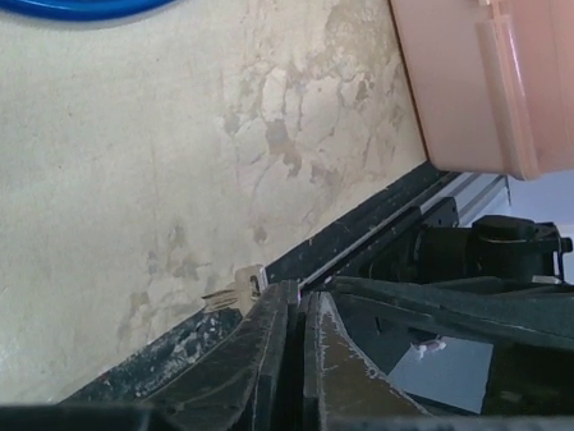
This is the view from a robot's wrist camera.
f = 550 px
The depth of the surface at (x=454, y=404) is 625 millimeters.
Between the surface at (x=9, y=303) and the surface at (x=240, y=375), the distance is 218 millimeters.
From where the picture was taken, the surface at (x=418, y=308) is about 153 millimeters away.
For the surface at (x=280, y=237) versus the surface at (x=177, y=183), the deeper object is the surface at (x=280, y=237).
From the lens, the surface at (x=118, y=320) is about 310 millimeters away.
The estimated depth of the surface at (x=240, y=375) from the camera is 86 millimeters.
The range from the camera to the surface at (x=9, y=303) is 267 millimeters.
